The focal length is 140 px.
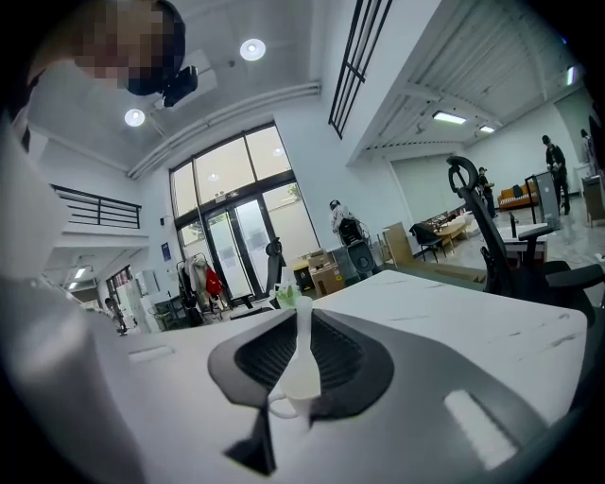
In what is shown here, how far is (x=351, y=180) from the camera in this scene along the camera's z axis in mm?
2996

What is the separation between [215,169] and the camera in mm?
3274

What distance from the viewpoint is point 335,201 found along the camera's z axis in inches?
89.87

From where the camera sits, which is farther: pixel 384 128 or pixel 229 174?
pixel 229 174

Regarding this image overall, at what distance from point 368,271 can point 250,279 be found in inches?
102.57

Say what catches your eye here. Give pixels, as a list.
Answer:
- straw (302, 331)

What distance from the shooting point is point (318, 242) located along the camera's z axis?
127.16 inches

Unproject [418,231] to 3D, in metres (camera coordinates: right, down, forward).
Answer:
(2.476, -0.201, 2.607)

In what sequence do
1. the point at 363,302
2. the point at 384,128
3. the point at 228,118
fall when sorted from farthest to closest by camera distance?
1. the point at 228,118
2. the point at 384,128
3. the point at 363,302

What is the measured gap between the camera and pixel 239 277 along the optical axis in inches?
127.53

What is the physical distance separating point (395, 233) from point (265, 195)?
3160 millimetres

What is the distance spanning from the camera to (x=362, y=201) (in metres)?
2.989

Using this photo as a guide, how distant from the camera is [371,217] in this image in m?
2.980

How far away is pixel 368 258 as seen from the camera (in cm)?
200.3

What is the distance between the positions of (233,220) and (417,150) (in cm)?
524.1

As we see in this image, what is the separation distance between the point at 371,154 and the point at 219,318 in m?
5.106

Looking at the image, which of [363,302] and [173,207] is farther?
[173,207]

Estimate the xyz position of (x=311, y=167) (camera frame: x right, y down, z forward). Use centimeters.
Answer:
(17.5, -165.6, 304.6)
